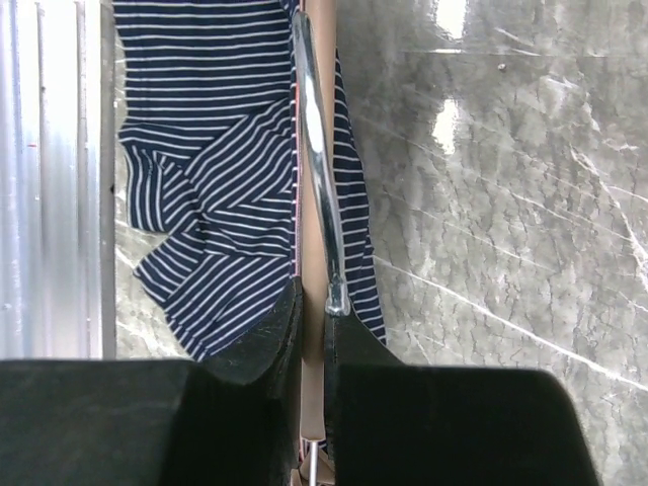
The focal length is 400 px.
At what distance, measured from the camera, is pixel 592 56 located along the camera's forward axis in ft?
0.769

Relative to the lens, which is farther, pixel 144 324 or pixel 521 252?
pixel 144 324

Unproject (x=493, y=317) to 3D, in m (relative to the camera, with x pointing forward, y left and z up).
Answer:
(0.258, -0.105, -0.050)

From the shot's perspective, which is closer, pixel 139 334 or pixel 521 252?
pixel 521 252

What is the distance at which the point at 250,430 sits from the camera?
54 mm

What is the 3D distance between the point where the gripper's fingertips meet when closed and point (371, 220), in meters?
0.120

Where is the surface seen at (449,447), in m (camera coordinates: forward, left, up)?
(0.029, -0.009, -0.015)

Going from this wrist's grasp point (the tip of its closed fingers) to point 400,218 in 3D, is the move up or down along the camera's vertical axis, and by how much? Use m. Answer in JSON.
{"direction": "up", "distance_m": 0.033}

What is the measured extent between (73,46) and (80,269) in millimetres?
157

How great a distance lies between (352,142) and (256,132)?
0.064 m

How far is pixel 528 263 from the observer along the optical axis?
25.2cm

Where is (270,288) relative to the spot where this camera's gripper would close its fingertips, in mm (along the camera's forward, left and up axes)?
(120, 36, -13)

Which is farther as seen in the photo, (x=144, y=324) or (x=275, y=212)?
(x=144, y=324)

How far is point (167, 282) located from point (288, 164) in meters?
0.114

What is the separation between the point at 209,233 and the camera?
268mm

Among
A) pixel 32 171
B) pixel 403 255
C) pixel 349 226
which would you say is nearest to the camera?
pixel 349 226

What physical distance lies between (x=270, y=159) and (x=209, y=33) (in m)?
0.091

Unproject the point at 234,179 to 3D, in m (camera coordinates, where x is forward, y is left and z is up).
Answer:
(0.260, 0.064, 0.040)

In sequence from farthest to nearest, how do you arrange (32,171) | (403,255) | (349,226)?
(32,171)
(403,255)
(349,226)

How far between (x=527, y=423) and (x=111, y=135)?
310 mm

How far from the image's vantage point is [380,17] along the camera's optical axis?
246 millimetres

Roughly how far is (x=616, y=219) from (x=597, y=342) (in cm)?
7.9

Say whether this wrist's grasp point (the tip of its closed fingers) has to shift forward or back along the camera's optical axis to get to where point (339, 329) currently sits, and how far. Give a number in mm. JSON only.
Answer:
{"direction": "back", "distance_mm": 53}

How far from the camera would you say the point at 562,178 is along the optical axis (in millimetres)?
244

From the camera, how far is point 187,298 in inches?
10.67

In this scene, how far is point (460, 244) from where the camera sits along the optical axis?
256 mm

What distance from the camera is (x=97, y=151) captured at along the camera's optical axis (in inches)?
10.93
